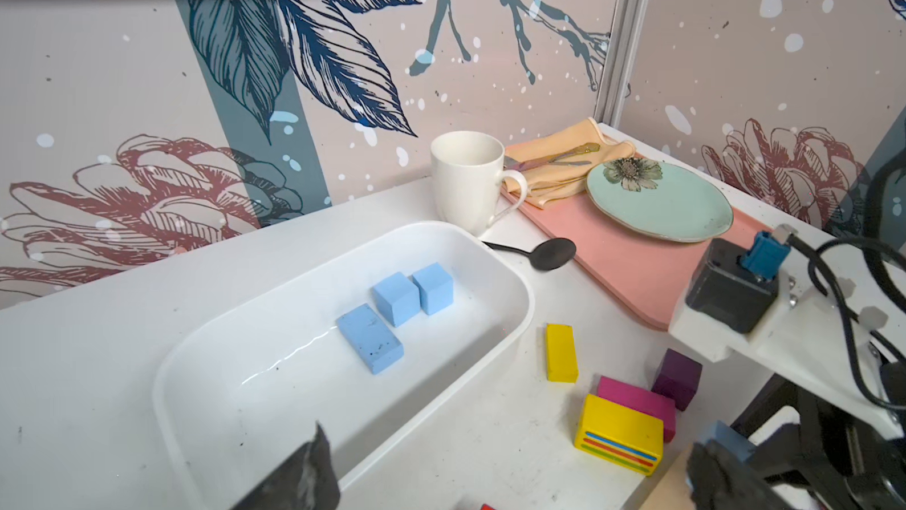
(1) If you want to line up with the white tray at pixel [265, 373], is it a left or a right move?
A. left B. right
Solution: A
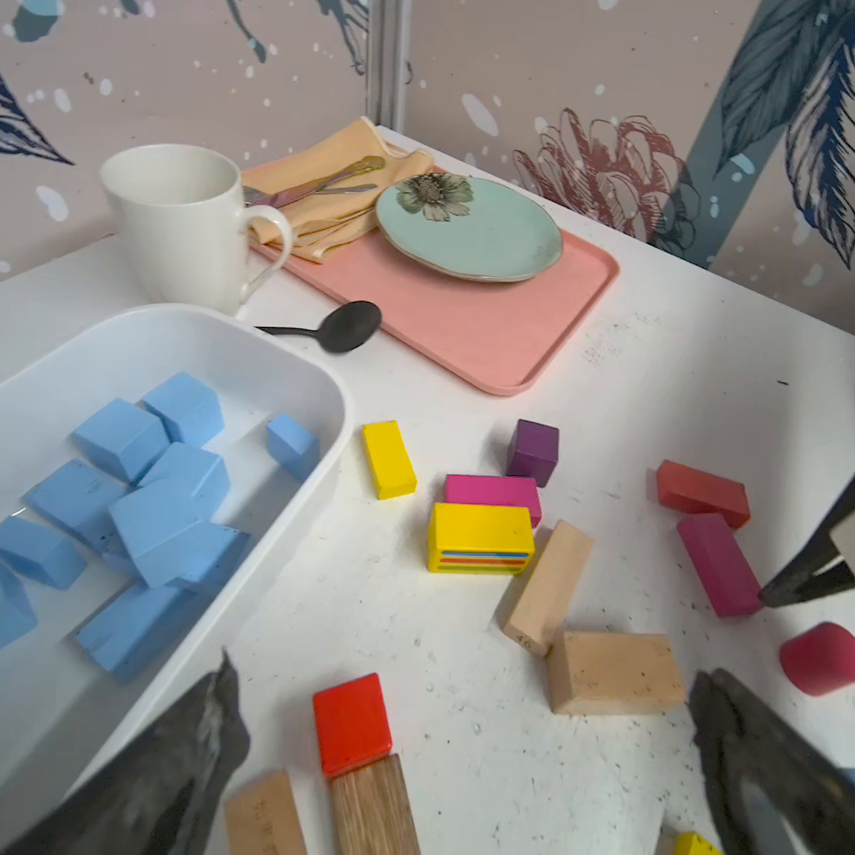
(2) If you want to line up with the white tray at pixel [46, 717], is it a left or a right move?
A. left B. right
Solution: A
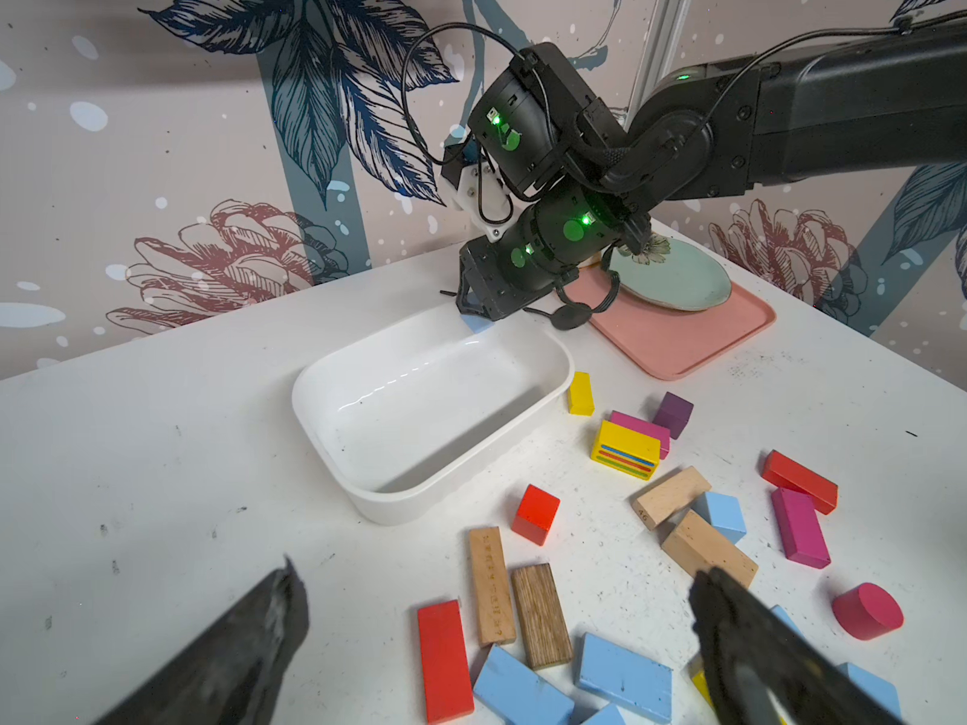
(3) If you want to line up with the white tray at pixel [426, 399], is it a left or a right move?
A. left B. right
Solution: A
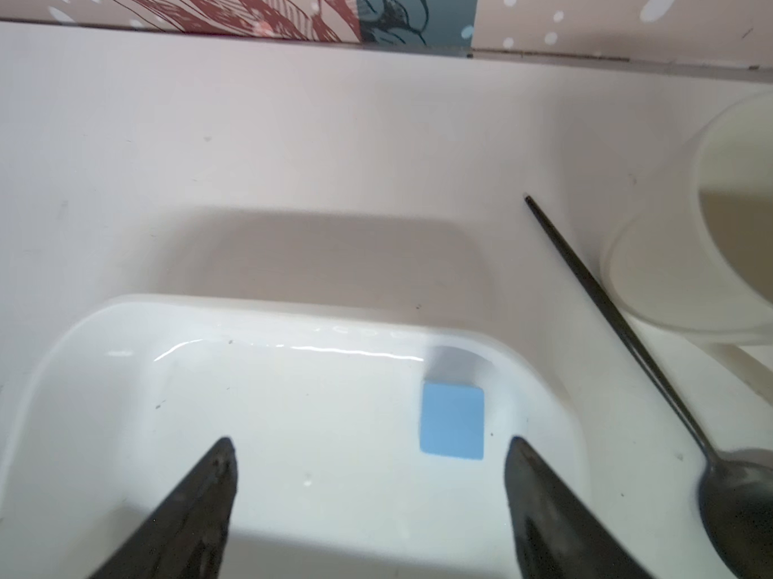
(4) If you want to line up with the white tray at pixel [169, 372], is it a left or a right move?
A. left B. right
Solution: A
